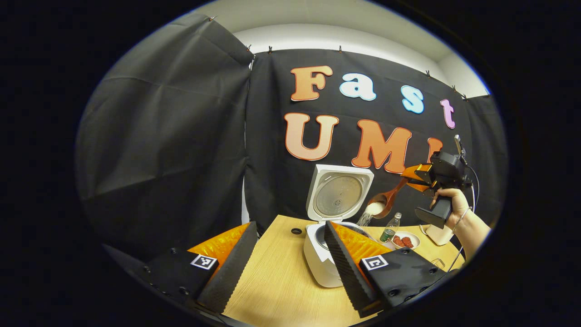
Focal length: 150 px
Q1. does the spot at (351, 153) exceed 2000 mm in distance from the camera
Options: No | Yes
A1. No

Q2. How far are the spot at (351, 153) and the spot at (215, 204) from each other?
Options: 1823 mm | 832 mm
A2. 832 mm

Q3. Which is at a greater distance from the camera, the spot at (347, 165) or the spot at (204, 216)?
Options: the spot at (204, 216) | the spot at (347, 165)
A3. the spot at (347, 165)

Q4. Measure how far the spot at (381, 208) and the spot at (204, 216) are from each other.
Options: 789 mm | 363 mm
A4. 789 mm

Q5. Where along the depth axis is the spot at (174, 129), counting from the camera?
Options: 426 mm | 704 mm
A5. 426 mm

